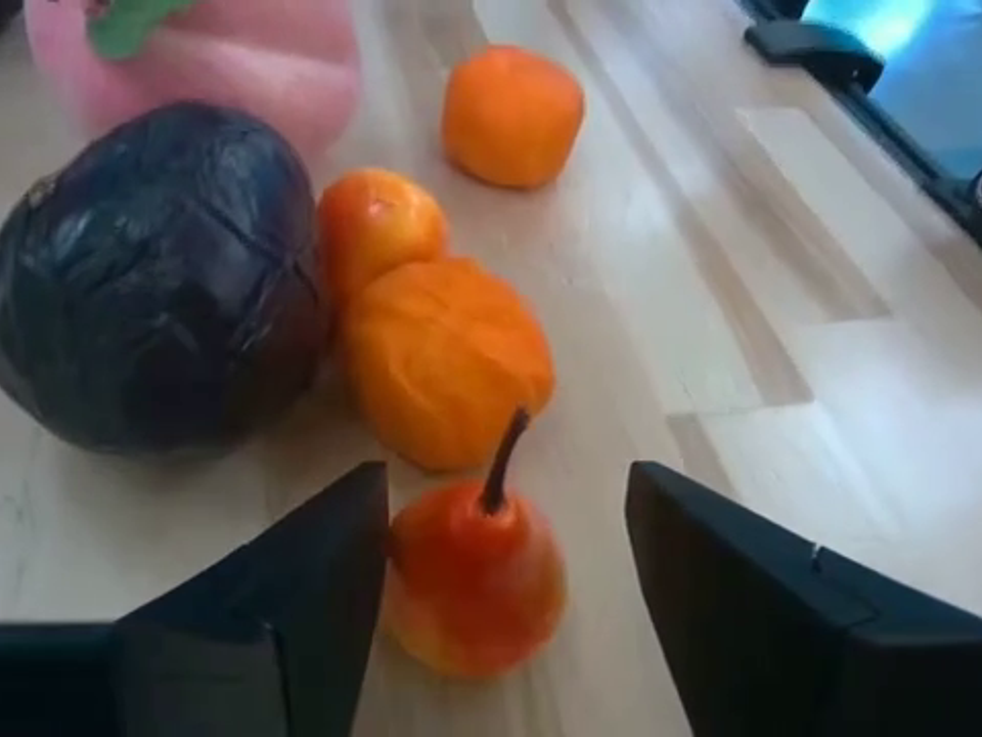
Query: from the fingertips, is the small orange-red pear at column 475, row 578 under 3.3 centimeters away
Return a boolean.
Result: True
